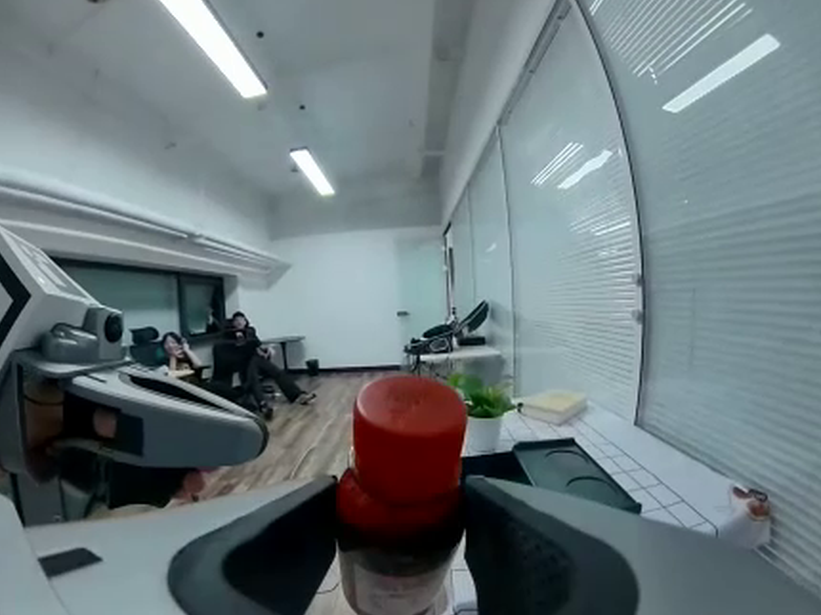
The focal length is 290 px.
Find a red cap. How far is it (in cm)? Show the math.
Location: (407, 419)
Edge pixels: (354, 440), (463, 440)
Size in the image = 463 − 354 = 109 px
True size ≈ 2.8 cm
Depth = focal length × true size ÷ size in the image = 290 × 2.8 ÷ 109 = 7.4 cm
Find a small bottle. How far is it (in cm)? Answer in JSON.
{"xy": [399, 497], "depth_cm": 7.3}
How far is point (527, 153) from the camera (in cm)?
134.7
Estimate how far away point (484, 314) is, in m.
2.301
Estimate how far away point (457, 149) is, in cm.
291.4
